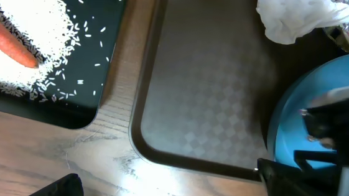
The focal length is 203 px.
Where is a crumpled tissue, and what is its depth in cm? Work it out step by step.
Location: (297, 18)
Edge pixels: (262, 22), (347, 22)
Apparent size = 347 − 262 = 85 px
Physical size ≈ 11.0 cm
Depth = focal length × physical size / apparent size = 203 × 11.0 / 85 = 26.3 cm
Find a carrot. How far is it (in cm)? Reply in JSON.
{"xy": [2, 31], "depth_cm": 21.4}
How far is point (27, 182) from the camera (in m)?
0.27
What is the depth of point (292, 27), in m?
0.25
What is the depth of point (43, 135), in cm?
25.9
